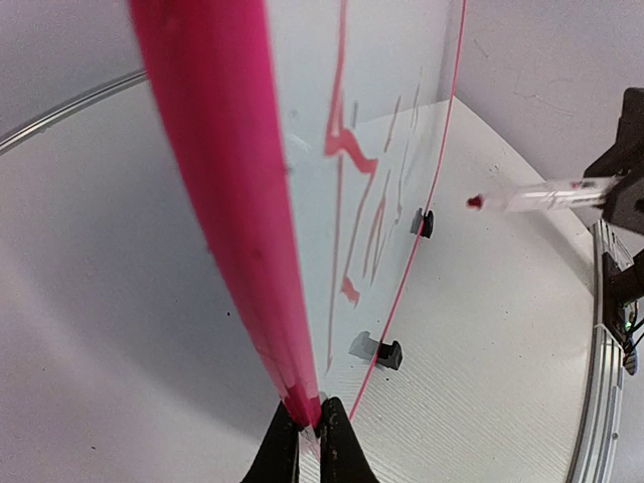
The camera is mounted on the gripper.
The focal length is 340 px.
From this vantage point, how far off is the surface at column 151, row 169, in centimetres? 29.8 centimetres
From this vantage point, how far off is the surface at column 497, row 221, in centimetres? 44.3 centimetres
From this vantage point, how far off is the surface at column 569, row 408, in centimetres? 31.5 centimetres
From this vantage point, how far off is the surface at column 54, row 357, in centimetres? 18.8 centimetres
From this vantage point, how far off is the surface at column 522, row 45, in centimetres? 49.4 centimetres
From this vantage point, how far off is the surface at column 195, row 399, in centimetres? 21.3 centimetres
